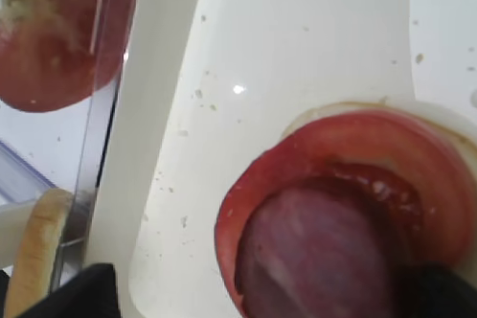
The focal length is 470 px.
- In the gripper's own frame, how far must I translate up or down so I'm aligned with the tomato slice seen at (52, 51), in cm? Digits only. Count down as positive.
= -4.9
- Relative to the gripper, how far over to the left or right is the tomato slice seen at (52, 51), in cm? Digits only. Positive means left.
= +8.7
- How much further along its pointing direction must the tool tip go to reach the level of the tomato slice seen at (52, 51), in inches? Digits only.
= 3.8
